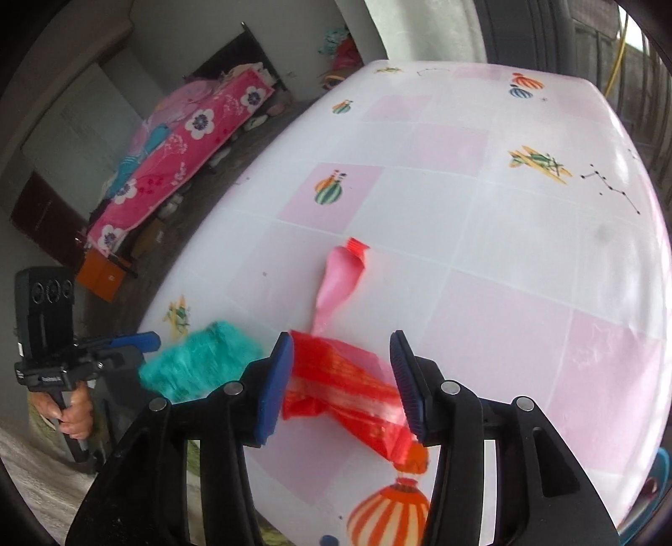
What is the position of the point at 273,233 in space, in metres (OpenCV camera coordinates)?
(-0.067, -0.039, 0.237)

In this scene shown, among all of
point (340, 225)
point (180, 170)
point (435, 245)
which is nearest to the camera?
point (435, 245)

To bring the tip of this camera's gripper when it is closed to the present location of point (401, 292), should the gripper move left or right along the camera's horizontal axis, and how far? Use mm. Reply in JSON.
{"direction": "right", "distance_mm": 35}

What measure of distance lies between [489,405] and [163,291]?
347 millimetres

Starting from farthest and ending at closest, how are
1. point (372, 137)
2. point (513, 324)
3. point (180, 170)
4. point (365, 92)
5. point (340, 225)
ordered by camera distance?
point (180, 170) → point (365, 92) → point (372, 137) → point (340, 225) → point (513, 324)

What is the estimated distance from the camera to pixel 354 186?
0.754ft

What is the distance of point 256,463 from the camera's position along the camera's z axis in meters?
0.133

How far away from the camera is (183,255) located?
291mm

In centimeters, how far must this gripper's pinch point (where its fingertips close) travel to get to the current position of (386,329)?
3.4

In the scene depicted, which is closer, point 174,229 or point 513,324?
point 513,324

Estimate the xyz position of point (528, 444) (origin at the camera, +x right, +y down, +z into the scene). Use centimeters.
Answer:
(4.7, 4.3, 4.1)

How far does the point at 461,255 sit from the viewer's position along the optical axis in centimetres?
15.7

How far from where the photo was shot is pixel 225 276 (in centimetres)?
23.3

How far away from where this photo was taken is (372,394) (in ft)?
0.374

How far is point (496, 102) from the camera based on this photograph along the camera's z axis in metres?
0.229

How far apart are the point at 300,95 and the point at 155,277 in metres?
1.755

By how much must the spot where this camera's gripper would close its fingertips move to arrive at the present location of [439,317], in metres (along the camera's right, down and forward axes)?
(0.055, -0.011, 0.014)

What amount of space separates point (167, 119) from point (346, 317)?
2.300 m

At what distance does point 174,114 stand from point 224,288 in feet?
7.200

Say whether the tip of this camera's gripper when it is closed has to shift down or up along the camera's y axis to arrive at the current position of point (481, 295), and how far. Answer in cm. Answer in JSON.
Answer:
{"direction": "up", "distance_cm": 2.4}

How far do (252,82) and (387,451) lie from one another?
7.460 feet

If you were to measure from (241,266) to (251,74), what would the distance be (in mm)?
2111

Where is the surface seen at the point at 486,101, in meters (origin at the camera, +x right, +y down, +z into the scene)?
(0.183, -0.221, 0.235)

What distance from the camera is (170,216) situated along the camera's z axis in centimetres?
159.1

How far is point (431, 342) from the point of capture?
13.8 centimetres

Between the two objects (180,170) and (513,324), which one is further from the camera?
(180,170)

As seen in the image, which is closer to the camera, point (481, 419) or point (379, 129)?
point (481, 419)
